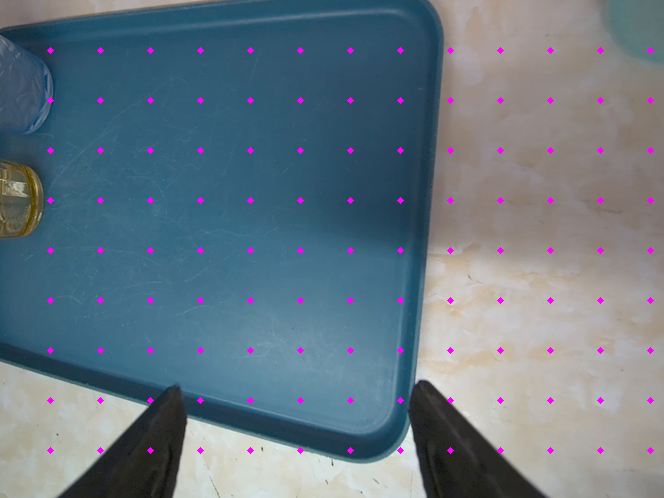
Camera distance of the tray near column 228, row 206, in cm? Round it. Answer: The camera is 20 cm from the tray near column 228, row 206.
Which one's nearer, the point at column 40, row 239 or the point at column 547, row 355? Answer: I'd say the point at column 547, row 355.
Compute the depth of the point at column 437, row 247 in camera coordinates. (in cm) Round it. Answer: About 19 cm from the camera.
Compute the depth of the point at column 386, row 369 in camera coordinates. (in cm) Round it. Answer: I'd estimate 20 cm.
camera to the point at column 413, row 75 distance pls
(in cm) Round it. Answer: Roughly 18 cm from the viewpoint.
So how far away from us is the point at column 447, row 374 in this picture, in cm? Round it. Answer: About 20 cm.
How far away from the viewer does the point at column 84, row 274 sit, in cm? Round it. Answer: It's roughly 23 cm from the lens.
